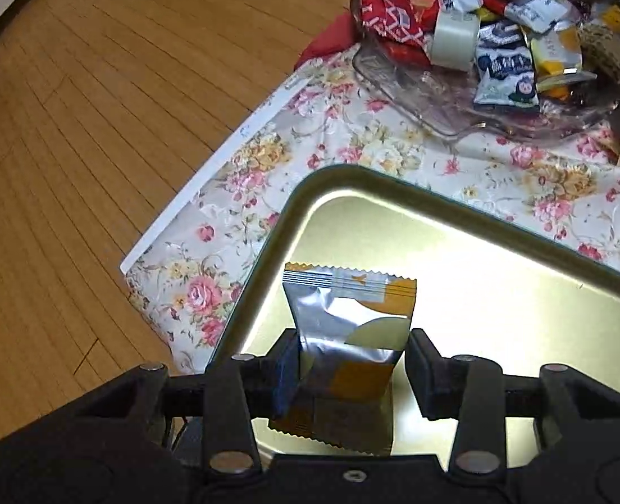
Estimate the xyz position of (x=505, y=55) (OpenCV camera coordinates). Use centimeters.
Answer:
(15.0, -15.5, 27.6)

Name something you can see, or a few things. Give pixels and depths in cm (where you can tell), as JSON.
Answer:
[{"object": "silver-and-orange snack packet", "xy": [347, 341], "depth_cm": 14.3}, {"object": "flowered cloth table cover", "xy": [549, 190], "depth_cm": 27.0}, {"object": "clear glass dish", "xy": [409, 89]}]

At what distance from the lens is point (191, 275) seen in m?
0.315

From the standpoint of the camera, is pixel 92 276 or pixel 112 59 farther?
pixel 112 59

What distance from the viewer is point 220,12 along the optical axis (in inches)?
31.79

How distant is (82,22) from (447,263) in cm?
120.2

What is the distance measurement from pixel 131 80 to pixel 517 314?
879 mm

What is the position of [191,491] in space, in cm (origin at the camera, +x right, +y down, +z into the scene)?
(-1.9, 3.6, 5.4)

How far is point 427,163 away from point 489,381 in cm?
23.9

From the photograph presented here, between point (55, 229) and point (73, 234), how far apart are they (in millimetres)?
61

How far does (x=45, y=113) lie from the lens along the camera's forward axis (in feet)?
2.847

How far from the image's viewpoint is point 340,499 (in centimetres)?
5.4

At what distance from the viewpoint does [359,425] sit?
14.9 cm

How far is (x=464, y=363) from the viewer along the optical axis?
3.93 inches

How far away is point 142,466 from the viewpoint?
58 mm

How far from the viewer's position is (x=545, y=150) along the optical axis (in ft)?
0.886

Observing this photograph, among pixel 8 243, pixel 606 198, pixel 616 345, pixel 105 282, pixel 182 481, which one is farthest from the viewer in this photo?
pixel 8 243
